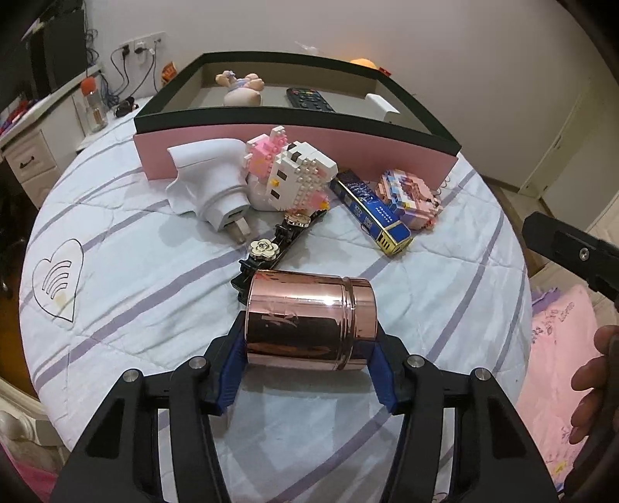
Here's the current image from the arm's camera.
(1) distance from camera to the surface at 307,280 in millimeters? Roughly is fine. Tell me briefly.
Solution: 100 millimetres from the camera.
(2) Could you estimate how far the surface at 164,328 is from the camera in millimeters? Roughly is fine. Tell me briefly.
Solution: 107 millimetres, roughly.
(3) Tell me the distance from the camera to the surface at 353,184. Report lengths in millimeters. Roughly is fine. Answer in a sentence.
Solution: I'd say 176 millimetres.
(4) Quick sanity check: the surface at 166,311 more than 300 millimetres out from the camera? True or false?
Solution: False
